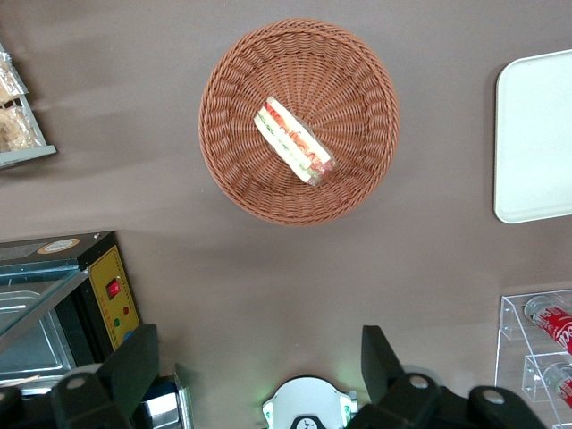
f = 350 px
the round reddish-brown wicker basket at (234, 107) width across = 29.0 centimetres
the sandwich at (294, 144) grip opening = 5.3 centimetres
closer to camera (the cream tray at (536, 134) vs the sandwich at (294, 144)) = the sandwich
